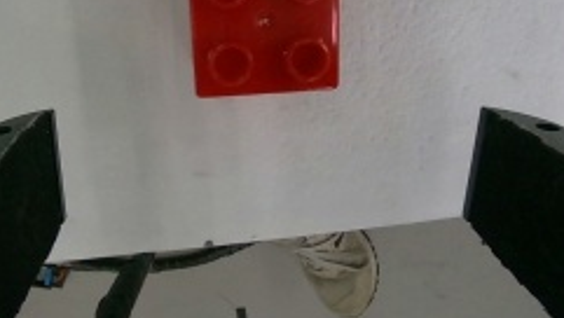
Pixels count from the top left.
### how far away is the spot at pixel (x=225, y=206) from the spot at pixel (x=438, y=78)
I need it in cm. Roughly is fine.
Between the spot at pixel (x=438, y=78) and the spot at pixel (x=225, y=206), the distance is 8 cm.

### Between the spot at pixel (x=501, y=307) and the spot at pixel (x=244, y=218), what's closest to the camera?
Of the spot at pixel (x=501, y=307) and the spot at pixel (x=244, y=218), the lower depth value goes to the spot at pixel (x=244, y=218).

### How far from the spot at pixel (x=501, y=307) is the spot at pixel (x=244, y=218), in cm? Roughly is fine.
The 3D distance between the spot at pixel (x=244, y=218) and the spot at pixel (x=501, y=307) comes to 60 cm.

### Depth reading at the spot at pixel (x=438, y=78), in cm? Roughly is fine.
In camera coordinates, the spot at pixel (x=438, y=78) has a depth of 16 cm.

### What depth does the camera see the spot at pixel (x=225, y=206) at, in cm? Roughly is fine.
The estimated depth of the spot at pixel (x=225, y=206) from the camera is 16 cm.

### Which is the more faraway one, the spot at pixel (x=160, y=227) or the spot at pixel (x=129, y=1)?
Comparing the spot at pixel (x=160, y=227) with the spot at pixel (x=129, y=1), the object at greater depth is the spot at pixel (x=160, y=227).

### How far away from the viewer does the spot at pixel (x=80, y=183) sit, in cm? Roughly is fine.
In camera coordinates, the spot at pixel (x=80, y=183) has a depth of 15 cm.

